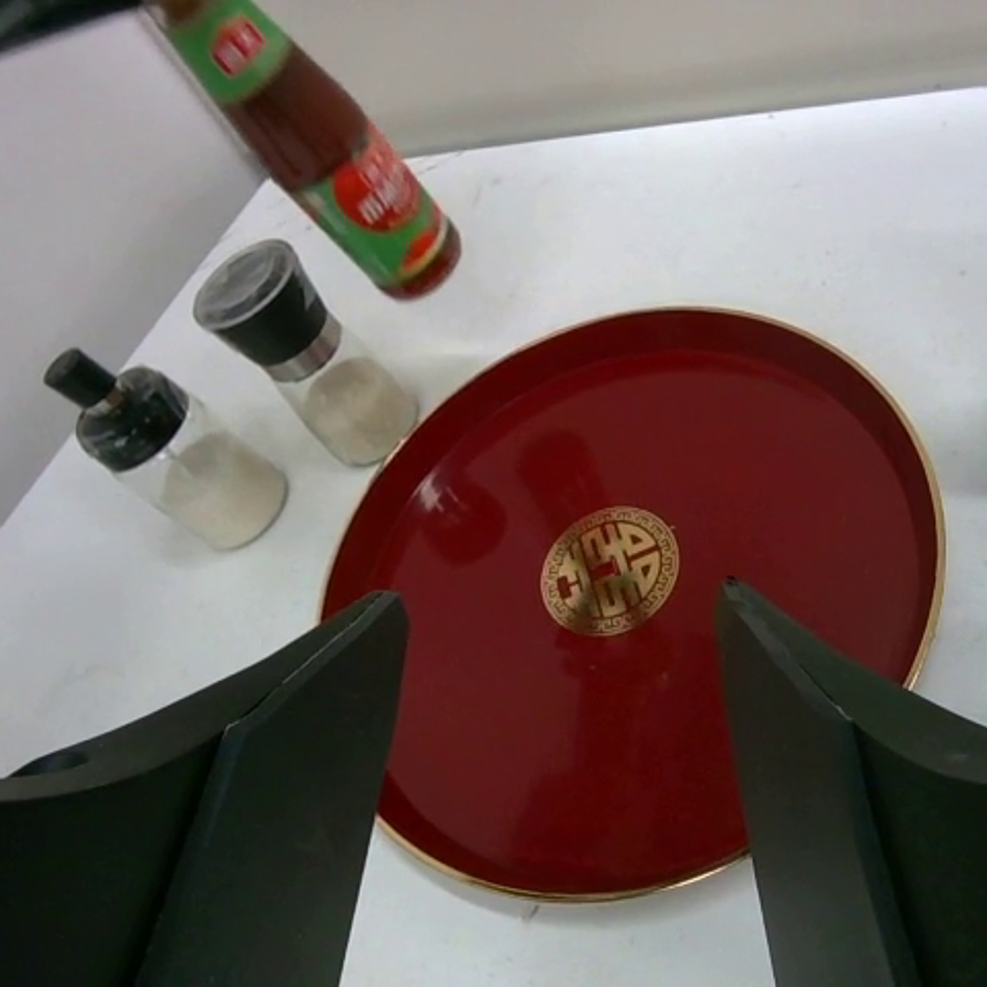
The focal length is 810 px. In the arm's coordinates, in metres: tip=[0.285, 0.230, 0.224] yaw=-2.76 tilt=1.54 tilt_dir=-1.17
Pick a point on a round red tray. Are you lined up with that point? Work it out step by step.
Round red tray: pixel (788, 455)
Where the gripper would land if lowered straight down: (775, 866)
Gap right in the picture ≈ 0.034 m
Gap up in the picture ≈ 0.182 m
Picture right, in the arm's axes = (cos(yaw), sin(yaw)) = (cos(-2.76), sin(-2.76)) = (-0.928, -0.372)
Picture up, in the arm's axes = (-sin(yaw), cos(yaw)) = (0.372, -0.928)
Move = gap right · picture right + gap up · picture up = 0.034 · (-0.928, -0.372) + 0.182 · (0.372, -0.928) = (0.036, -0.182) m
Goal = tip + move = (0.285, 0.230) + (0.036, -0.182) = (0.321, 0.048) m
Length of the move = √(0.036² + (-0.182)²) = 0.186 m
Lined up (within 0.02 m)? 0.186 ≥ 0.02, so no
